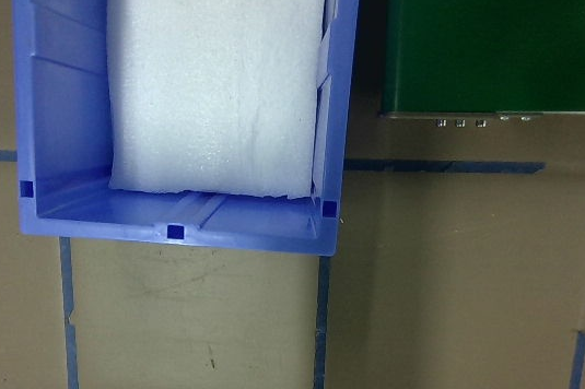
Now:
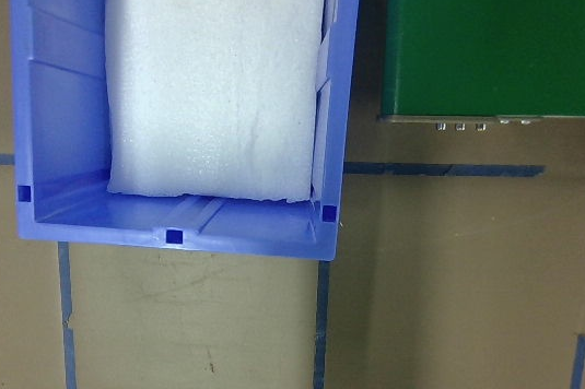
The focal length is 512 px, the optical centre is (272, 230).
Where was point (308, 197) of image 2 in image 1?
[309, 193]
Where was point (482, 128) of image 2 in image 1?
[482, 124]
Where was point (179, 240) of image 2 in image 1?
[181, 236]
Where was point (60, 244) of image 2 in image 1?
[62, 239]
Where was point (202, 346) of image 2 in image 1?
[203, 343]
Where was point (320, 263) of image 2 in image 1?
[321, 259]
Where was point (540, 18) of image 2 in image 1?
[540, 14]
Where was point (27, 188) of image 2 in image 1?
[30, 184]
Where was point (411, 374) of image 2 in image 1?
[411, 370]
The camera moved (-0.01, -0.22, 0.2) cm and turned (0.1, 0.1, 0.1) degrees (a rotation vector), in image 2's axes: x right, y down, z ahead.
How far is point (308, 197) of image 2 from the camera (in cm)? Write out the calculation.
Same point in image 1: (309, 193)
Lens distortion: small
With the camera's turn undone = (309, 193) rotated by (-0.1, -0.1, -0.1) degrees = (308, 194)
Parallax in y = 194 - 197 = -3 px, too small to triangulate
Depth by eye ≈ 41.5 cm
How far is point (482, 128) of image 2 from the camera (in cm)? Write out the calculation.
Same point in image 1: (482, 124)
Lens distortion: small
With the camera's turn undone = (482, 124) rotated by (-0.1, -0.1, -0.1) degrees = (481, 125)
Parallax in y = 125 - 128 = -3 px, too small to triangulate
Depth by eye ≈ 41.3 cm
